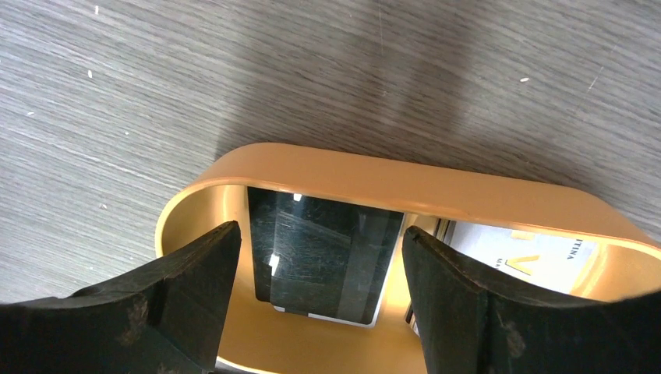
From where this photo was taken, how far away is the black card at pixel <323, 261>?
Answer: 6.3 inches
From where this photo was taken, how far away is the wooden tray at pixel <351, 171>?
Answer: 4.7 inches
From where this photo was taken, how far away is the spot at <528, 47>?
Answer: 4.5 inches
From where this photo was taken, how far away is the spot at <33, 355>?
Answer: 1.9 inches
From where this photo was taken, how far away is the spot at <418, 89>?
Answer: 5.0 inches
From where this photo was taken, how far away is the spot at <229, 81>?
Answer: 5.4 inches
